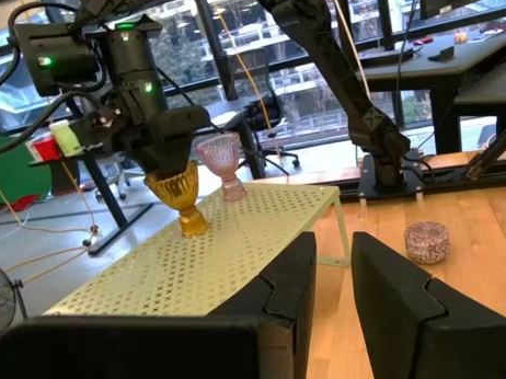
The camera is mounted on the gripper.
How far to the left or right of where the gripper is pointing is the pink stemmed holder at (219, 159)? Tell me briefly. About 0.123 m left.
Along the direction of approach, how far does the pink stemmed holder at (219, 159) lie ahead of the tips? Tell me briefly. Estimated 0.382 m.
